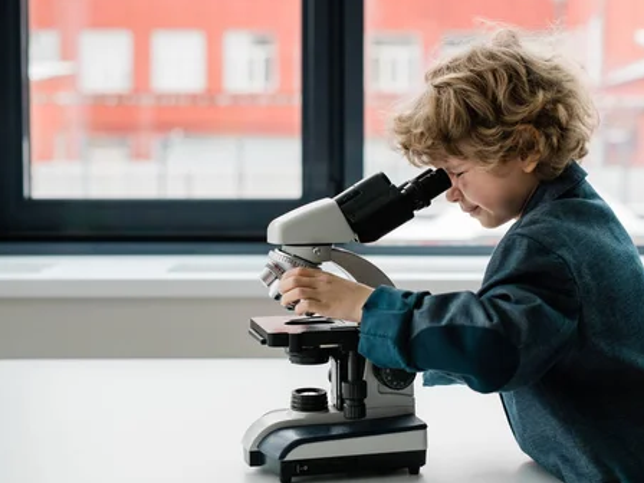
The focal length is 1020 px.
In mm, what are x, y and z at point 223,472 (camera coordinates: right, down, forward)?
(-111, 261, 1158)

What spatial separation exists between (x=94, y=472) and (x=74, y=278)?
3.78 feet

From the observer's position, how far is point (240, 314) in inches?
89.8

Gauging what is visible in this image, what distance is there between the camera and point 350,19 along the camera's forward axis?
2.62 m

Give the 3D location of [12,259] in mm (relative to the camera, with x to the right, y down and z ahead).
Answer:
(-782, 45, 2604)

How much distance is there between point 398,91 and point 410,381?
62.0 inches

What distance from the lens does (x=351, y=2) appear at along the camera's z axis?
103 inches

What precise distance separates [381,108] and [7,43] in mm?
988

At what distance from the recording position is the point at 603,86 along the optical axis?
267cm

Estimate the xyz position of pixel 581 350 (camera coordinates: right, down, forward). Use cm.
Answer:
(30, 12, 115)

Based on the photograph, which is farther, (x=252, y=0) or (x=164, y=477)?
(x=252, y=0)

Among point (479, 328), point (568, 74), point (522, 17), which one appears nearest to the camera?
point (479, 328)

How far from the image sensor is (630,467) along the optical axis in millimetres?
1158

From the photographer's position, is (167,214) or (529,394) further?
(167,214)

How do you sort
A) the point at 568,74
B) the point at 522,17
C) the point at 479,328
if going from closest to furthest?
the point at 479,328
the point at 568,74
the point at 522,17

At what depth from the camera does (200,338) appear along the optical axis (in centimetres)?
229

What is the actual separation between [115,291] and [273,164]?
0.65 m

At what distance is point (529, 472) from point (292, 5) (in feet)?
5.88

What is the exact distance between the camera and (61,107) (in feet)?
8.95

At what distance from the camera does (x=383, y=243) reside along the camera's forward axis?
266 centimetres

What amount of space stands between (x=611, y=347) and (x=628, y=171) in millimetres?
1650

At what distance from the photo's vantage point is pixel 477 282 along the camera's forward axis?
2204 millimetres

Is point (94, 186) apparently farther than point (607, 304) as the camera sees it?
Yes
